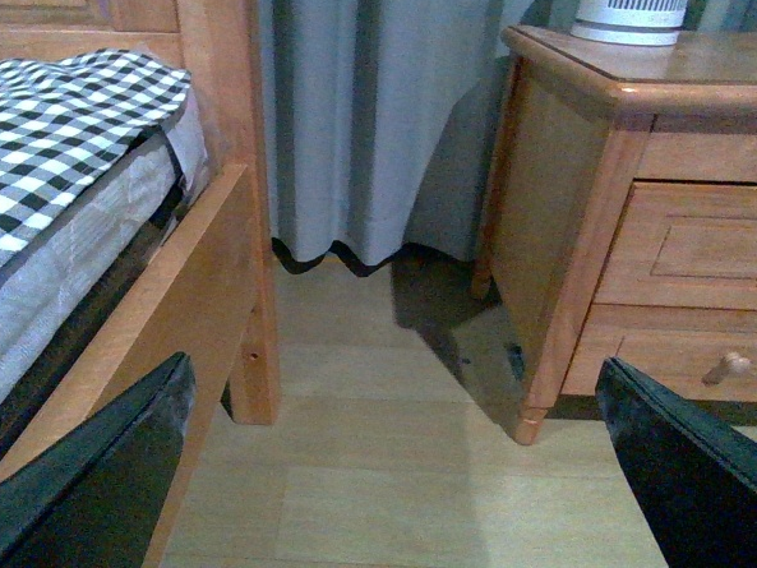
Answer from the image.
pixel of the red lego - not in view
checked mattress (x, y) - (29, 134)
